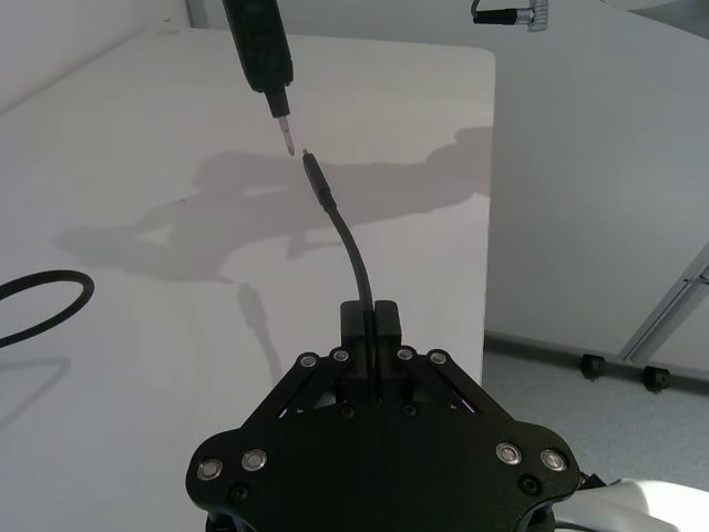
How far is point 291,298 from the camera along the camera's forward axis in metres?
0.313

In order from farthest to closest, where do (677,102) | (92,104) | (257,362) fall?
(677,102) → (92,104) → (257,362)

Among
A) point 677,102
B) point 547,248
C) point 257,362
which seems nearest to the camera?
point 257,362

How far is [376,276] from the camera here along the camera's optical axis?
1.063ft

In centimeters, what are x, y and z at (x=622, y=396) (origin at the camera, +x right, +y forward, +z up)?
(68.3, 109.7, -32.6)

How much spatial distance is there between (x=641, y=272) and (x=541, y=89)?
45.1 centimetres

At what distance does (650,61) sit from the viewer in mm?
661

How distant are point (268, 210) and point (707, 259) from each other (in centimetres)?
89.1

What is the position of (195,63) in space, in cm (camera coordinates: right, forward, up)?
(-23.3, 63.9, 30.1)

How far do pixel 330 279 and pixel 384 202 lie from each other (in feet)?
0.338

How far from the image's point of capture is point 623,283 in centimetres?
92.4

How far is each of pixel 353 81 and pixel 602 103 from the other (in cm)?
43.5

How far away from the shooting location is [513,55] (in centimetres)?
70.4

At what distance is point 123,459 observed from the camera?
0.795 feet

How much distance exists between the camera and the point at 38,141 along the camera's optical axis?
48.2 cm

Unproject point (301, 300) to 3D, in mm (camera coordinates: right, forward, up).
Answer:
(-37, 311, -23)

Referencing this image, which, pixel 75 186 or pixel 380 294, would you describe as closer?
pixel 380 294

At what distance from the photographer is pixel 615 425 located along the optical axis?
1039 mm

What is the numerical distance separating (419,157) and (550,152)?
0.469 meters

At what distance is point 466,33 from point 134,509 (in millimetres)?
747

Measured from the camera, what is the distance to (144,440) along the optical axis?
0.815 feet

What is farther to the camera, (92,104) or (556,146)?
(556,146)
